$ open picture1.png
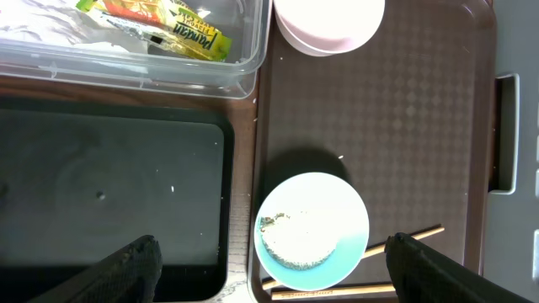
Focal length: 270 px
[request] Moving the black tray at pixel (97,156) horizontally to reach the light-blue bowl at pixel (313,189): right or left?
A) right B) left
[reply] A
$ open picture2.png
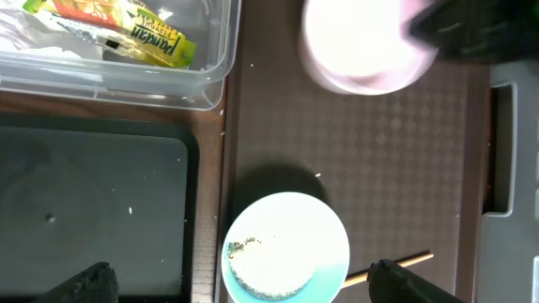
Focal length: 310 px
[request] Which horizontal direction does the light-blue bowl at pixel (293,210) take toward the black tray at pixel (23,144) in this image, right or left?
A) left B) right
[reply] A
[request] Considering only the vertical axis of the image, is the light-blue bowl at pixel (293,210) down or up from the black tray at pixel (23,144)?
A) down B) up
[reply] A
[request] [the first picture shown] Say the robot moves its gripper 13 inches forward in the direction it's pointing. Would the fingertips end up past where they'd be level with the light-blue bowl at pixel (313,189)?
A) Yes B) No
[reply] A
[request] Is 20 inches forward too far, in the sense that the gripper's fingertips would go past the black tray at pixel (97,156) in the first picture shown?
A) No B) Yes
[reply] B
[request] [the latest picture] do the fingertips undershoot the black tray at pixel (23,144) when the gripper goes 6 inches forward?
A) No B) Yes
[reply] B
